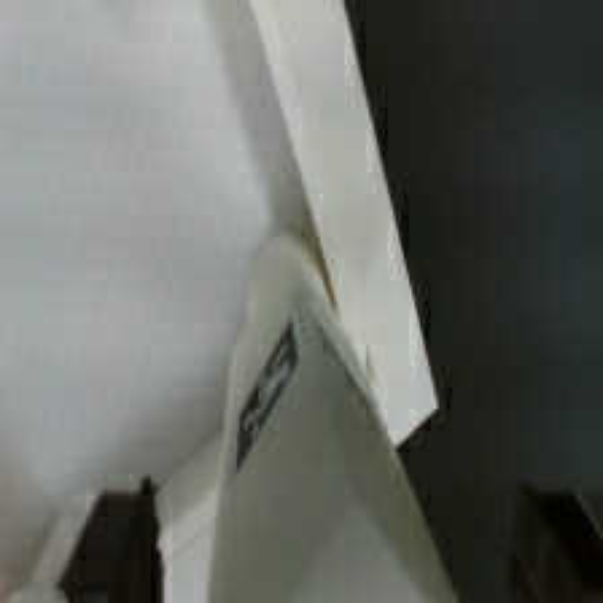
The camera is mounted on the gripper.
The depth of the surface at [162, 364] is 190 mm.
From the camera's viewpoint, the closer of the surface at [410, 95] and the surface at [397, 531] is the surface at [397, 531].
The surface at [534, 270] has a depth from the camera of 206 mm.
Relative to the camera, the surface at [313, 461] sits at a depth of 66 mm.
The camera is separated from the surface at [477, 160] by 192 mm.
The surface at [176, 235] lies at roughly 180 mm from the camera.
